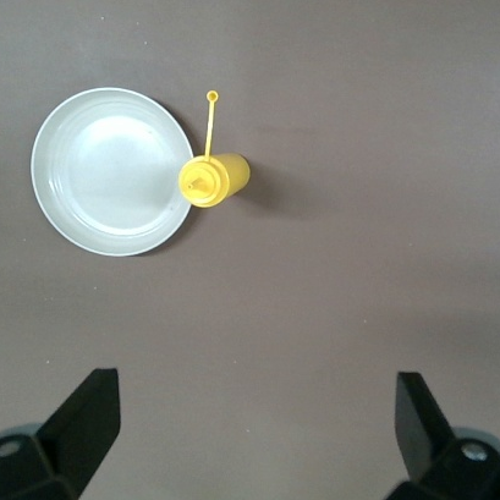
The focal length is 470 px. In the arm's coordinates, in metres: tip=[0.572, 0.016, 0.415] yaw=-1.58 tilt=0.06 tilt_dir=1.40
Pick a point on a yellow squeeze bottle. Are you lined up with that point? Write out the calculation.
Yellow squeeze bottle: at (209, 177)
Where the gripper would land: (299, 222)
Gap right in the picture ≈ -0.076 m
Gap up in the picture ≈ 0.061 m
Picture right, in the arm's axes = (cos(yaw), sin(yaw)) = (cos(-1.58), sin(-1.58)) = (-0.009, -1.000)
Picture up, in the arm's axes = (-sin(yaw), cos(yaw)) = (1.000, -0.009)
Move = gap right × picture right + gap up × picture up = -0.076 × (-0.009, -1.000) + 0.061 × (1.000, -0.009) = (0.062, 0.075) m
Goal = tip + move = (0.572, 0.016) + (0.062, 0.075) = (0.634, 0.091) m
Length of the move = √(0.062² + 0.075²) = 0.097 m
Lined up (within 0.02 m)? 0.097 ≥ 0.02, so no
